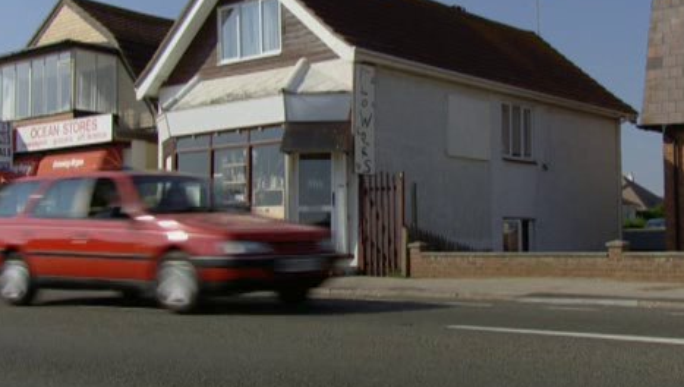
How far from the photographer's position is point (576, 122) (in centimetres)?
2551

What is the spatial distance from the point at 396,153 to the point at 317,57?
265 centimetres

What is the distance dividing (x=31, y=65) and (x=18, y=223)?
1582cm

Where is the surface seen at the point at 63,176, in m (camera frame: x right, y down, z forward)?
(-3.68, -0.22, 12.32)

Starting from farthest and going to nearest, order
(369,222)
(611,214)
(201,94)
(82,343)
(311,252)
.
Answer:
(611,214) → (201,94) → (369,222) → (311,252) → (82,343)

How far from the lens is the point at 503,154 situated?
22.8 meters

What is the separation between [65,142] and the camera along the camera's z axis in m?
26.0

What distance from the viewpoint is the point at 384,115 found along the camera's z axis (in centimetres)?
1966

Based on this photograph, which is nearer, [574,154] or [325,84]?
[325,84]

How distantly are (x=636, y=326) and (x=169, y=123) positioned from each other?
14.6 metres

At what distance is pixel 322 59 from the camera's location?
64.5 feet

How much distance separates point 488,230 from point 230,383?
1597 cm

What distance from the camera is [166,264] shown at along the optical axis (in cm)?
1095

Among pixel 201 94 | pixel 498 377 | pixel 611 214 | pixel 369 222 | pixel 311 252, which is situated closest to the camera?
pixel 498 377

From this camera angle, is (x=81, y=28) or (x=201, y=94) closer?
(x=201, y=94)

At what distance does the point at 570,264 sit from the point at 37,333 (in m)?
9.78

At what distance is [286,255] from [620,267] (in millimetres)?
7255

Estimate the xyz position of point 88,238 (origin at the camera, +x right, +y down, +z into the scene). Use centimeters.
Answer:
(-316, 56, 1164)

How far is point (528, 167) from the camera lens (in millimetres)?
23548

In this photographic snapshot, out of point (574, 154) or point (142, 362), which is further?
point (574, 154)

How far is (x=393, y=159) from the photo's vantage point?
19864 millimetres

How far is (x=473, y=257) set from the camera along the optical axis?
17139mm

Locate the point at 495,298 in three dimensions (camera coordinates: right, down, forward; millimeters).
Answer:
(2269, 1544, 13688)
